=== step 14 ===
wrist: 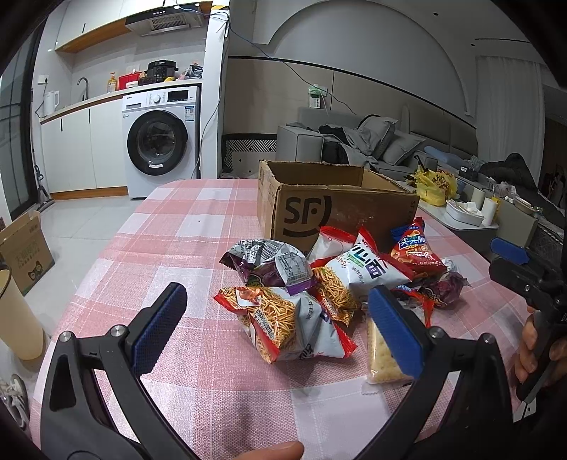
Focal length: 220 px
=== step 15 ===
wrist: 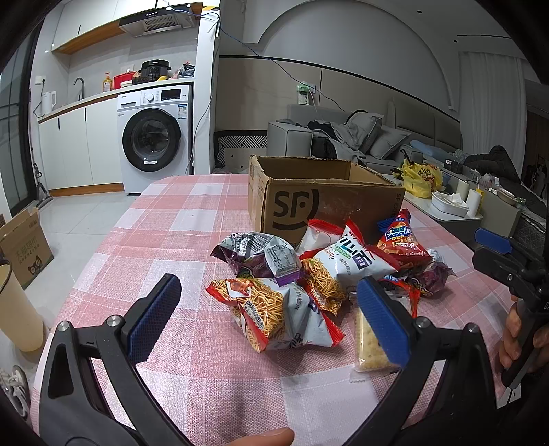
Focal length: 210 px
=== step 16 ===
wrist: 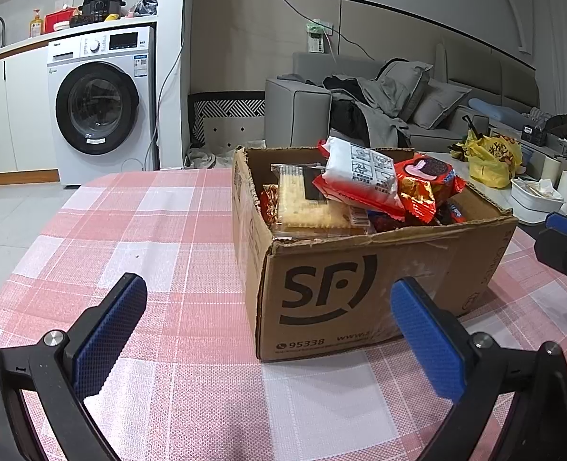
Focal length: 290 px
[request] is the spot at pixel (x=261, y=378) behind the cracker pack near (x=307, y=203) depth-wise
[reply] no
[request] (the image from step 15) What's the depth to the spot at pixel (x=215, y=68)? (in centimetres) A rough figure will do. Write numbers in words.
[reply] one hundred eighty-eight centimetres
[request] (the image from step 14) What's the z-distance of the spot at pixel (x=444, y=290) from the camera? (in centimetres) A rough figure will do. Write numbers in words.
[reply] twenty-four centimetres
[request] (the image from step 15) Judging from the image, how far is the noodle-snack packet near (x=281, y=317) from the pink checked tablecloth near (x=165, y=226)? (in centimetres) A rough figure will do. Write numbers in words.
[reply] thirty-four centimetres
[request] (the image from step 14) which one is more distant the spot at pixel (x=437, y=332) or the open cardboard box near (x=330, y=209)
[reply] the open cardboard box near (x=330, y=209)
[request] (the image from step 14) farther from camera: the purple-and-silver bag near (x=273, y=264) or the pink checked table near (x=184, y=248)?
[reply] the pink checked table
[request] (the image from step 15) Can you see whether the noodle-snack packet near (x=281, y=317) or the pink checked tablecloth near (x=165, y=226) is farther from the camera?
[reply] the pink checked tablecloth
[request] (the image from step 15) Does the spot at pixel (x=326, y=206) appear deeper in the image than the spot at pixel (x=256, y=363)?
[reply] yes
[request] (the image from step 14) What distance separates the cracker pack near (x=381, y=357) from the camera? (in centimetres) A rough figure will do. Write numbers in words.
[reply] seventeen centimetres
